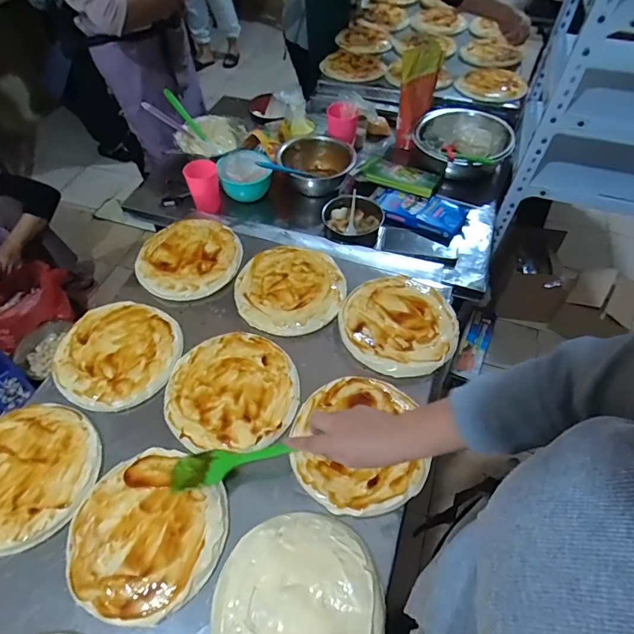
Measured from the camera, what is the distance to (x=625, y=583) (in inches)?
7.46

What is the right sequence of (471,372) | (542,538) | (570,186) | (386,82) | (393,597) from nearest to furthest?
(542,538), (570,186), (393,597), (386,82), (471,372)

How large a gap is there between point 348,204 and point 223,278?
39.1cm

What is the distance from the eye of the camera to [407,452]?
0.501 meters

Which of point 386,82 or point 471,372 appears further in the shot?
point 471,372

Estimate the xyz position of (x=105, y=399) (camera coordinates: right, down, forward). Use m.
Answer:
(-0.328, 0.129, 0.663)

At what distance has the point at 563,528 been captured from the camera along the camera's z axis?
220 millimetres

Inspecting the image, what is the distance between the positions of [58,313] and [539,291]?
1786 mm

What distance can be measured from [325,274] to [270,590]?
509 millimetres

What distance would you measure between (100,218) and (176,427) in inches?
71.61

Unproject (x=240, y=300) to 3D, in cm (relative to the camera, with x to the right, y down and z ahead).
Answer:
(-13.8, -2.9, 77.1)

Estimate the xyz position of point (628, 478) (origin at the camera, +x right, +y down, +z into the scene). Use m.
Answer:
(0.154, 0.080, 0.211)

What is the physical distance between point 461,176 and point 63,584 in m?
1.132

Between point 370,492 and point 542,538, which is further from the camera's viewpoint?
point 370,492

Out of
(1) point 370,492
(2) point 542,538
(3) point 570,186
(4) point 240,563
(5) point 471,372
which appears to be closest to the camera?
(2) point 542,538

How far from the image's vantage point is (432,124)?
3.854ft

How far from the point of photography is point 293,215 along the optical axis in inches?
44.44

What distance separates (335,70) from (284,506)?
50.30 inches

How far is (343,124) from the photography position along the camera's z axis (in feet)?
3.623

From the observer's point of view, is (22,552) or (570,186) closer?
(22,552)

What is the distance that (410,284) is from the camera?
2.590 ft

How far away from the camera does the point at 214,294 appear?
0.805 m

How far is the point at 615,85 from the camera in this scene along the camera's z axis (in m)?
0.884
